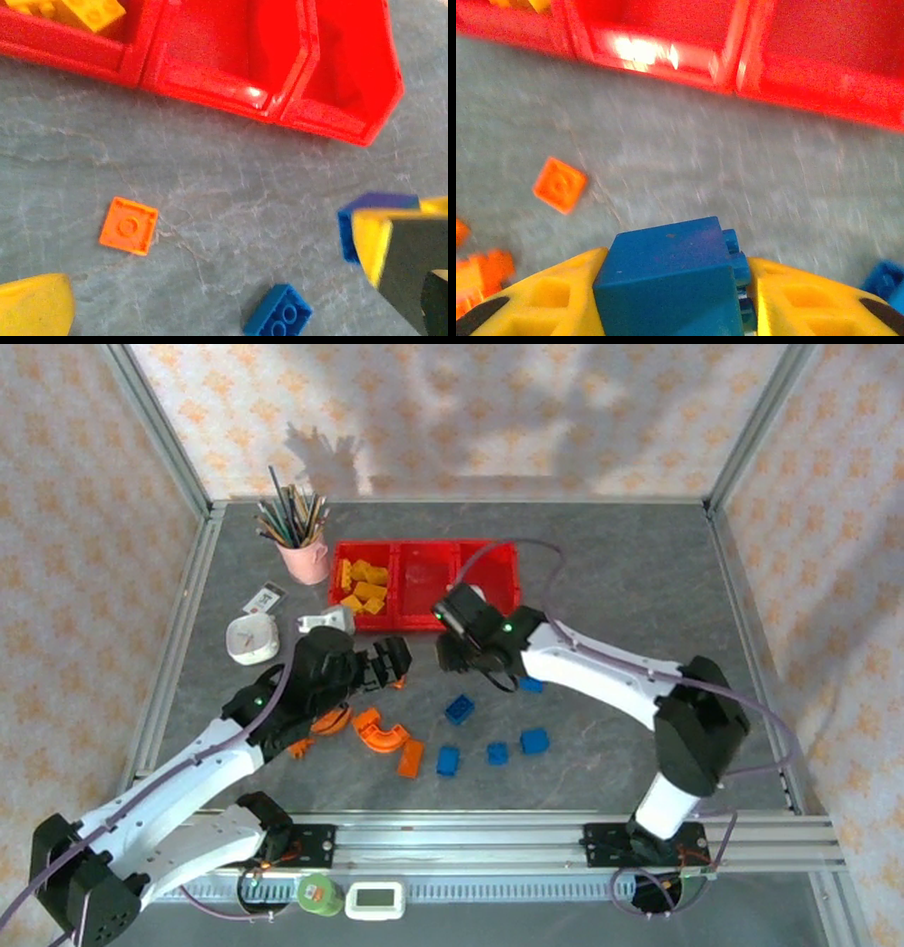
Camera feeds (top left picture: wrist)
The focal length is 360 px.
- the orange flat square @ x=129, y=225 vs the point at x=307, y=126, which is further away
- the point at x=307, y=126
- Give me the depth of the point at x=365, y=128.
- 353 millimetres
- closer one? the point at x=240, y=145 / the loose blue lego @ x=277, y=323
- the loose blue lego @ x=277, y=323
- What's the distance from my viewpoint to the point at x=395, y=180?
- 418 millimetres
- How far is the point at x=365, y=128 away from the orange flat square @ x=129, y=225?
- 246 millimetres
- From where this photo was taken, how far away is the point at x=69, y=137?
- 254 millimetres
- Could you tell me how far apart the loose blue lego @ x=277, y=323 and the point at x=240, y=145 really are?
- 150 millimetres
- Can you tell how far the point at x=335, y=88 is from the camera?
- 403 millimetres
